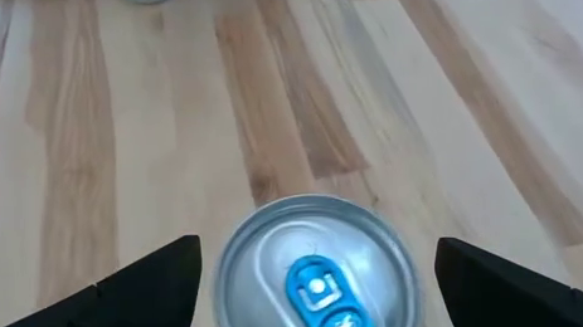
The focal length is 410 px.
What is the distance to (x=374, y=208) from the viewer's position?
0.865ft

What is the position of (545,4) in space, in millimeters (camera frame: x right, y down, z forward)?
(238, -149, 393)

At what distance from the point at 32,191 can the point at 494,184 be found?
0.31 meters

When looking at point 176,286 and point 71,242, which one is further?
point 71,242

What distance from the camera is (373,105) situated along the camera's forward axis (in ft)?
1.04

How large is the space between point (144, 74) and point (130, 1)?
0.10 meters

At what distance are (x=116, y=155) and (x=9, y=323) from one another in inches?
4.75

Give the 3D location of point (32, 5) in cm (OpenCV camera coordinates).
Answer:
(-24.3, -14.8, 38.3)

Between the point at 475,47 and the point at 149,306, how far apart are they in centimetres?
35.9

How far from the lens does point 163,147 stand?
0.949 ft

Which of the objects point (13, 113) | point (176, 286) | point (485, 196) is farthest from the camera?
point (13, 113)

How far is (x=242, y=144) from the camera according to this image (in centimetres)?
29.2

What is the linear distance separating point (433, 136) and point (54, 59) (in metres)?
0.31

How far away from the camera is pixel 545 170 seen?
28.3 centimetres

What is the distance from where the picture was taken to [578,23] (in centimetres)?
37.8

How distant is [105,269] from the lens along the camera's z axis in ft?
0.78

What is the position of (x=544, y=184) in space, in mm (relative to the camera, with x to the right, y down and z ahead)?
(170, 14, 276)

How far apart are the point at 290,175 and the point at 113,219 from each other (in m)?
0.12

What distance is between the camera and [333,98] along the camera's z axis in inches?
12.55

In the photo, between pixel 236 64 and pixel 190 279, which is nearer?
pixel 190 279

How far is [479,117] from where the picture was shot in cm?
31.0

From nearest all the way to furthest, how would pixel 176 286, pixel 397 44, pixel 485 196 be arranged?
1. pixel 176 286
2. pixel 485 196
3. pixel 397 44

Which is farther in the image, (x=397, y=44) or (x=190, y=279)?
(x=397, y=44)
